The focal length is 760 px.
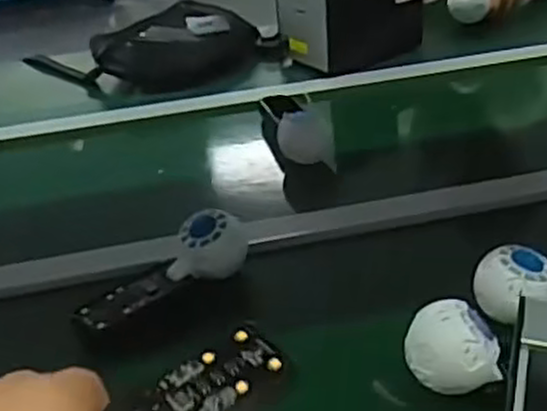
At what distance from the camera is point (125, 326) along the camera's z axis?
25.40 inches

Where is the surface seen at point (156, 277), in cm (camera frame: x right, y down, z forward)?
(-10.6, 6.5, 69.3)

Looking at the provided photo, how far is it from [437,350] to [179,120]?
2.186 ft

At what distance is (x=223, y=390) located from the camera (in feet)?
1.35

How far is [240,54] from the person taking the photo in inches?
48.65

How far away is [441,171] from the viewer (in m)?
1.35

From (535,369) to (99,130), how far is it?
768 mm

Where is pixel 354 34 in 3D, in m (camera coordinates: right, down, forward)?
(0.117, -0.248, 1.100)

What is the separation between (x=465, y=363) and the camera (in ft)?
1.67

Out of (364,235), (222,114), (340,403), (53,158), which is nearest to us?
(340,403)

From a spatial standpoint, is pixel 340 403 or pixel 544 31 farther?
pixel 544 31

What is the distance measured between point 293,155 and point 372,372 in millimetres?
298

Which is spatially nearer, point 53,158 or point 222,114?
point 53,158

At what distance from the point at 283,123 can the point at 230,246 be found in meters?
0.24

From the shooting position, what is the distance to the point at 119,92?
1.22m

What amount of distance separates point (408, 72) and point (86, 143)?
0.48m

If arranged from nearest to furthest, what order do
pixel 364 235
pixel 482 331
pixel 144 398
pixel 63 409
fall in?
pixel 63 409
pixel 144 398
pixel 482 331
pixel 364 235

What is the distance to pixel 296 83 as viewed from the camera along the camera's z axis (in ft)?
3.71

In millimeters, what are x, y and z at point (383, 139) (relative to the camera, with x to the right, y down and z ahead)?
(167, -100, 1149)

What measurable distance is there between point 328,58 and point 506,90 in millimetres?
621

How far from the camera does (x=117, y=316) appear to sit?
0.65m

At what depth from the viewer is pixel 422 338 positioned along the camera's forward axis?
0.52 metres
